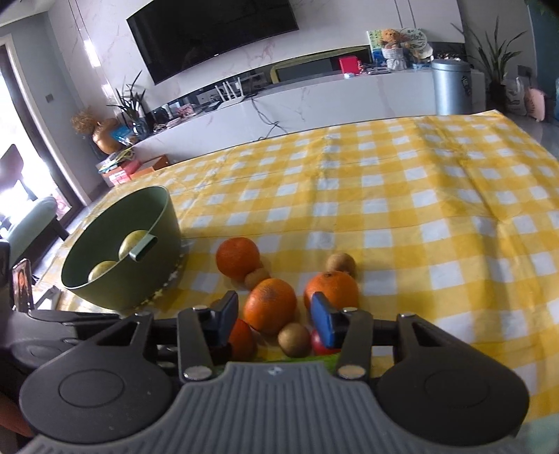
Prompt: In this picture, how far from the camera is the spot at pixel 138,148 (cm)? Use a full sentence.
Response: The spot at pixel 138,148 lies at roughly 197.1 cm from the camera.

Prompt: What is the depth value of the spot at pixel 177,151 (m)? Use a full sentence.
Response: The camera sees the spot at pixel 177,151 at a depth of 1.933 m.

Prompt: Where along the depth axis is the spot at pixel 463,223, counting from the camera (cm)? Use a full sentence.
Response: The distance between the lens and the spot at pixel 463,223 is 22.0 cm.

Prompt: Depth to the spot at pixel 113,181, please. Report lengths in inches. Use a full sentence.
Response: Relative to the camera, the spot at pixel 113,181 sits at a depth of 80.3 in.

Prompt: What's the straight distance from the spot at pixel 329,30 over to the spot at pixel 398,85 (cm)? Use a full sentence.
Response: The real-world distance between the spot at pixel 329,30 and the spot at pixel 398,85 is approximately 59.4 cm.

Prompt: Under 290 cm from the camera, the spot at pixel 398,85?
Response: yes

